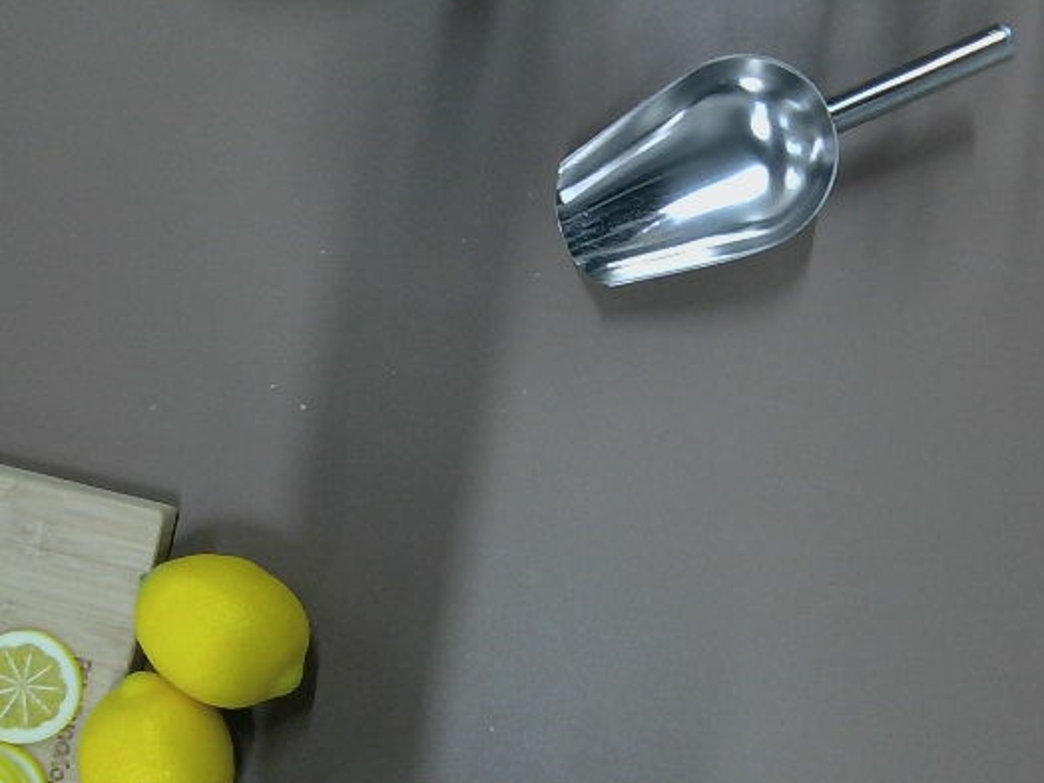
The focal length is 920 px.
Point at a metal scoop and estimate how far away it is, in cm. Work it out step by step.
Position in the image: (720, 166)
Endpoints: (739, 57), (824, 198)
Size in the image = sqrt((824 - 739)^2 + (198 - 57)^2) = 165 px
Real size: about 8.2 cm
Depth = focal length * real size / size in the image = 920 * 8.2 / 165 = 45.7 cm
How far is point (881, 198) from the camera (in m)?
0.50
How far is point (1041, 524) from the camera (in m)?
0.50
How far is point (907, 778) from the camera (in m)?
0.49
